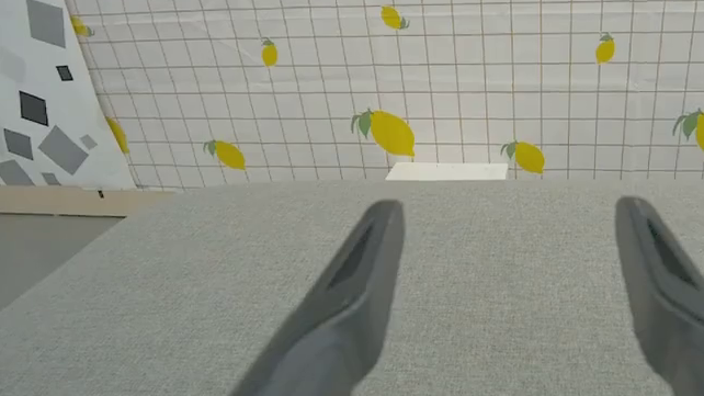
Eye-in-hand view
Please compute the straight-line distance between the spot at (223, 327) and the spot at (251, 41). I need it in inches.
Approximately 30.5 inches.
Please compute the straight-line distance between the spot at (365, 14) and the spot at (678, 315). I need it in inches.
Approximately 36.5 inches.
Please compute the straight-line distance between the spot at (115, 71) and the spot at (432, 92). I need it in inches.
Approximately 24.6 inches.
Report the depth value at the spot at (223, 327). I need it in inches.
Approximately 14.2 inches.
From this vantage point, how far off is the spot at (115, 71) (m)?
Approximately 1.167 meters.
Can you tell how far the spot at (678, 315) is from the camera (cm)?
Approximately 8.3 centimeters.
